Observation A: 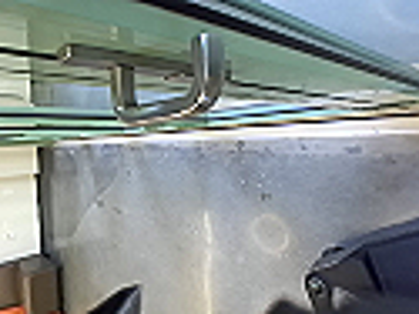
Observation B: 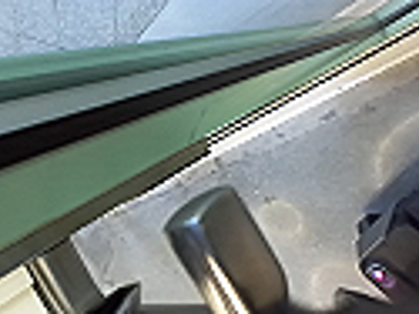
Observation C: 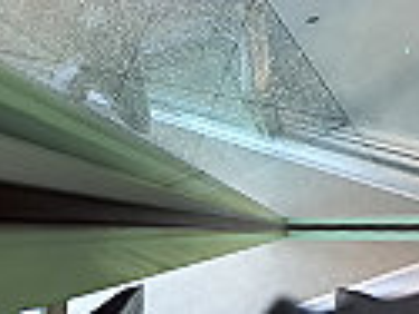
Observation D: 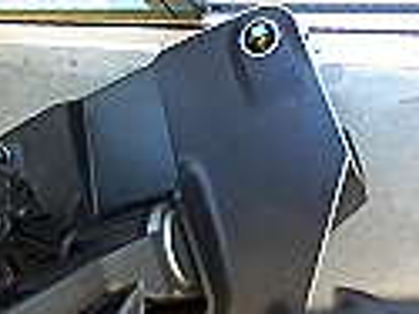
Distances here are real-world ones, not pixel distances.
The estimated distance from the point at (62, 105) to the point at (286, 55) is 0.43 m.
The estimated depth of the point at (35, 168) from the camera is 0.58 m.
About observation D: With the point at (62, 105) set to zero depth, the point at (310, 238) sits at -0.20 m.
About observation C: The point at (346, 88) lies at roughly 1.10 m from the camera.
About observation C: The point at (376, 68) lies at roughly 1.09 m from the camera.
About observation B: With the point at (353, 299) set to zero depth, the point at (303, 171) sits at 1.06 m.
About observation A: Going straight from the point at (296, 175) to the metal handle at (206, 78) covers 1.17 m.
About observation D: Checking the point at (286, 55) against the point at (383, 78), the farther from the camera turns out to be the point at (383, 78).
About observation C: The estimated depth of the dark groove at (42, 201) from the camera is 0.11 m.
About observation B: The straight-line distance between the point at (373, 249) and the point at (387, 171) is 0.27 m.
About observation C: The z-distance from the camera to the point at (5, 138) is 0.10 m.
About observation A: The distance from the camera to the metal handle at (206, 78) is 0.21 m.
